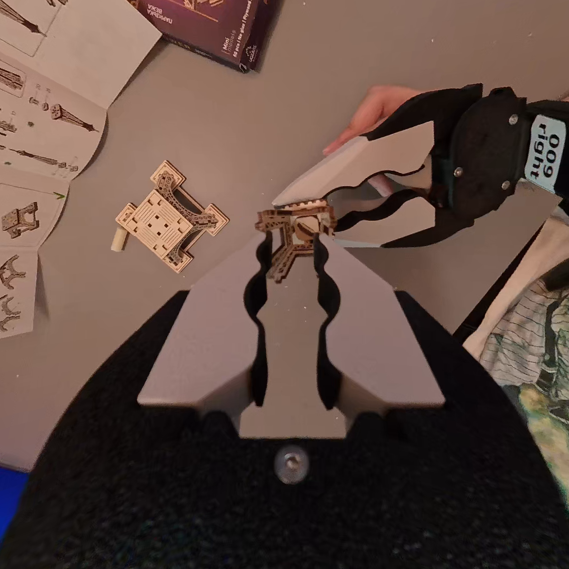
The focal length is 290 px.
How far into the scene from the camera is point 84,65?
23.1 centimetres

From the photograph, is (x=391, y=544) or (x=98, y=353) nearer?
(x=391, y=544)

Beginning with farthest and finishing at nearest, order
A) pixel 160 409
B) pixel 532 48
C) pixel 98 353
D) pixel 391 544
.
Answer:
1. pixel 98 353
2. pixel 532 48
3. pixel 160 409
4. pixel 391 544

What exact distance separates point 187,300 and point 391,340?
0.06 metres

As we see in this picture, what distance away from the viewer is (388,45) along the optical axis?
0.799 ft

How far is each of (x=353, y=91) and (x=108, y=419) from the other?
0.998 ft

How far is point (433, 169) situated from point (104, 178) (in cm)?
30.2

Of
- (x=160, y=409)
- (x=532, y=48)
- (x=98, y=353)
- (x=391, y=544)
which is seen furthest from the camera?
(x=98, y=353)

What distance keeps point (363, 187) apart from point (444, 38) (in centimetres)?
14.5

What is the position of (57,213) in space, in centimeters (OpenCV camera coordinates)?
(-23.1, -7.4, 29.9)

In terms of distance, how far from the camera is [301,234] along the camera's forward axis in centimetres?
16.0

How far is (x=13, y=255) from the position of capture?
0.30m

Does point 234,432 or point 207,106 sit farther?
point 207,106

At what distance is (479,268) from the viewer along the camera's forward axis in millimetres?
320

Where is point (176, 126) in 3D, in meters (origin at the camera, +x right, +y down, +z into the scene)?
(-0.104, -0.154, 0.272)

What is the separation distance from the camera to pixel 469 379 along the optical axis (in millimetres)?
69

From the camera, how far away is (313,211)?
0.16 metres

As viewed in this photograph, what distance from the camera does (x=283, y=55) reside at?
9.79 inches

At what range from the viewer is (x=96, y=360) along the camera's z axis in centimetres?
36.9

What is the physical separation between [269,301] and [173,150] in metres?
0.19

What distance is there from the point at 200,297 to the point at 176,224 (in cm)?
19.9

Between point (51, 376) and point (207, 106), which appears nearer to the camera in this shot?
point (207, 106)

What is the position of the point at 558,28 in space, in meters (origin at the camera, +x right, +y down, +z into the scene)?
(0.247, -0.231, 0.235)
